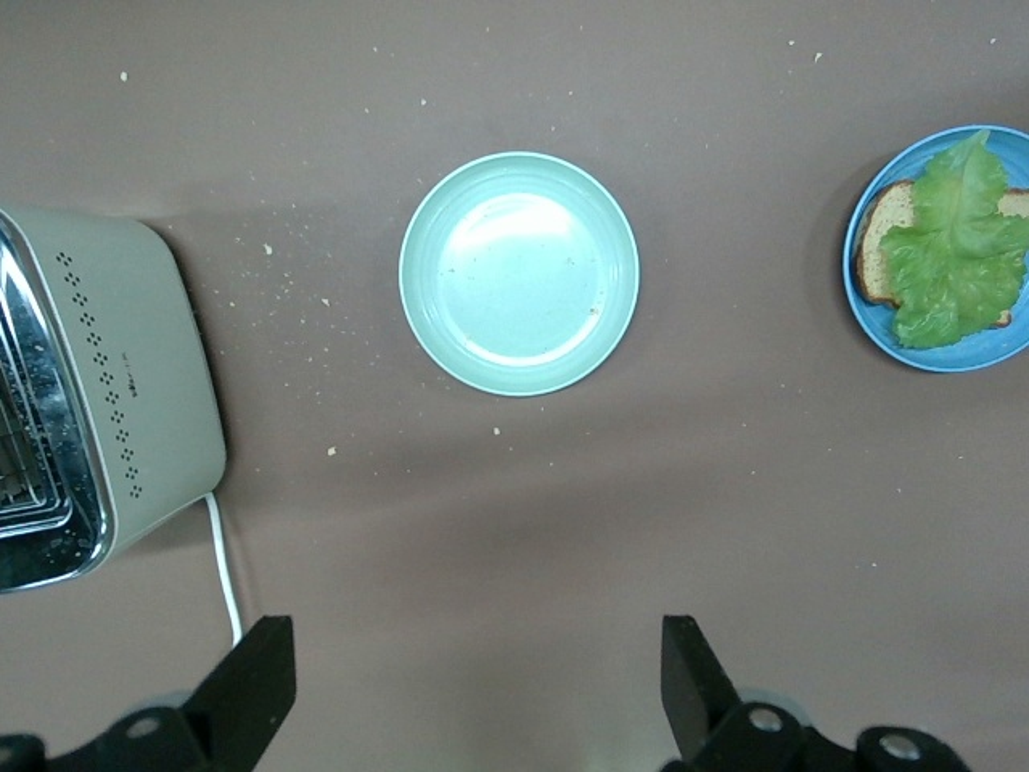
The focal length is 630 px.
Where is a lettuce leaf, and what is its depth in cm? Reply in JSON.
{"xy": [955, 264], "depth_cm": 49.5}
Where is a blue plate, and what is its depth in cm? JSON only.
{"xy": [520, 261], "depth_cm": 53.0}
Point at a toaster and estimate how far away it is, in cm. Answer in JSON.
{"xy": [113, 441], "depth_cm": 40.4}
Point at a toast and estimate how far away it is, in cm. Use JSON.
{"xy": [891, 209], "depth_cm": 50.3}
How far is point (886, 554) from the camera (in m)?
0.578
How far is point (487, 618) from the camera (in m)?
0.594
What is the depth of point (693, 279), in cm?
53.6
